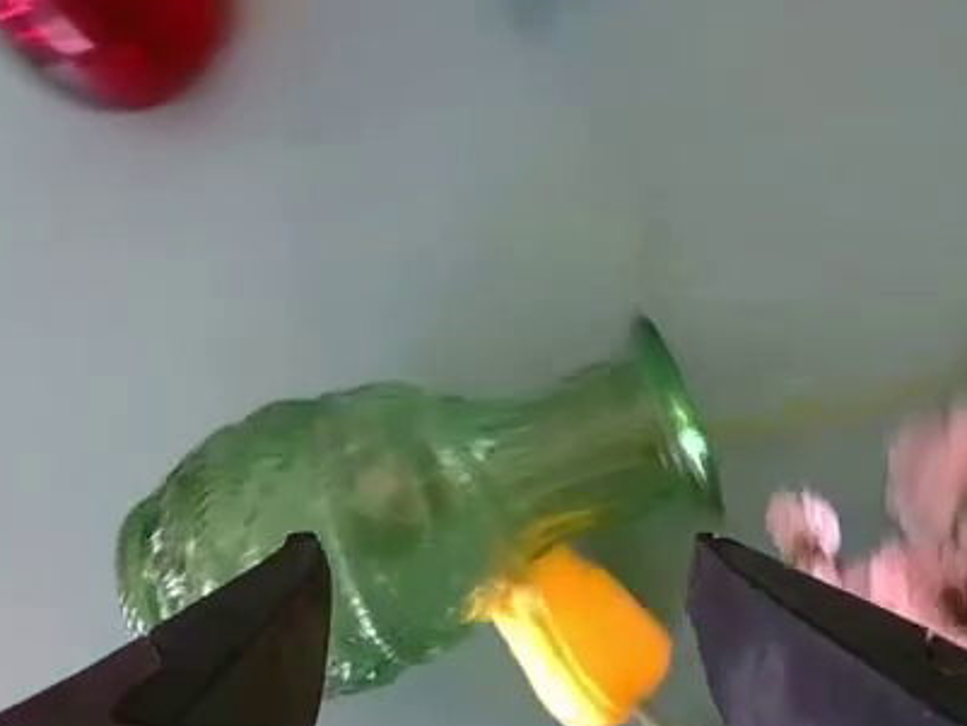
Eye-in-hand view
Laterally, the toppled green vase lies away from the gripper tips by 1.6 cm left.
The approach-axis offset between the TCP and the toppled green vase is 5.0 cm.
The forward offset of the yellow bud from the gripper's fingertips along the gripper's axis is 5.5 cm.
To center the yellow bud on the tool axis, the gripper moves 2.0 cm right and 5.0 cm down.
